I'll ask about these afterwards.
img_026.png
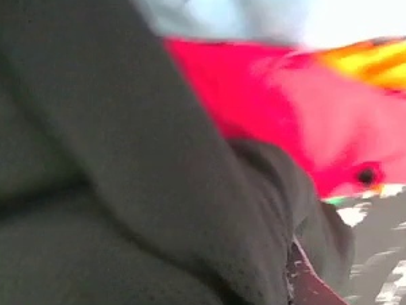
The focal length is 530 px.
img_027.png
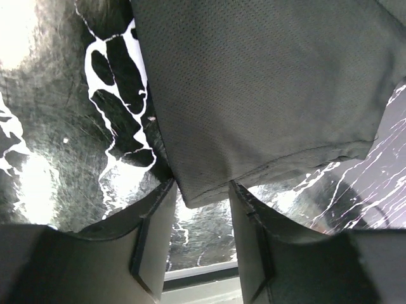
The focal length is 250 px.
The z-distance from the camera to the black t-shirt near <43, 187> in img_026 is 135 millimetres.
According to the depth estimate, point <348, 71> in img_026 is 266 millimetres from the camera.
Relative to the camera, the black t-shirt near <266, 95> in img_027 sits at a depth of 130 millimetres.
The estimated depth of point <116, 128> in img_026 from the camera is 127 millimetres.
